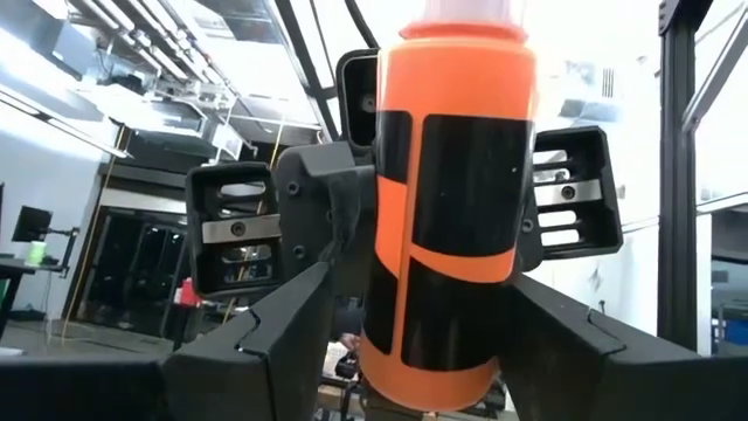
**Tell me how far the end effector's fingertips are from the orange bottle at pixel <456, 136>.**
2.0 inches.

